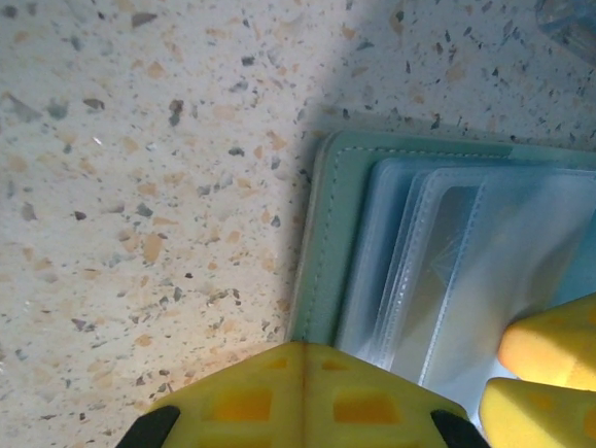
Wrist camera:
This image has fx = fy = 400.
Quick sanity check: the point at (304,353) more than 100 mm out from the camera? (yes/no)
Answer: no
Judge whether the point at (208,197) lies more than 57 mm away from the camera. (yes/no)
Answer: yes
I'd like the distance from the camera to the point at (289,343). Report lengths in mm.
Answer: 90
Of the two, the point at (550,397) and the point at (443,349), which is closest to the camera?
Answer: point at (550,397)
Quick check: how far is the point at (443,349) from the point at (289,343) in mm?
Answer: 56
For the log: distance between the point at (513,48) and the point at (398,330) in mm?
Answer: 76
what is distance between the point at (208,197) and the point at (304,353)
Report lengths in mm.
Answer: 38
What's the depth to the point at (398,330) in mm?
Answer: 108
